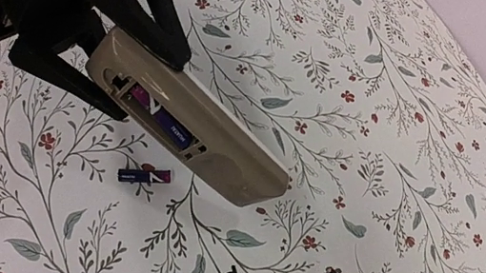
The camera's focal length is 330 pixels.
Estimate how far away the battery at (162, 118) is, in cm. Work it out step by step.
Actual size: about 4.3 cm
Endpoints: (131, 87), (189, 145)
Size in the image = sqrt((189 - 131)^2 + (145 - 87)^2) = 82 px
Distance from the camera = focal length * actual size / size in the image = 330 * 4.3 / 82 = 17.3 cm
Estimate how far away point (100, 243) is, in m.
0.207
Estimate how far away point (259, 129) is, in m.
0.305
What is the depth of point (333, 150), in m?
0.317
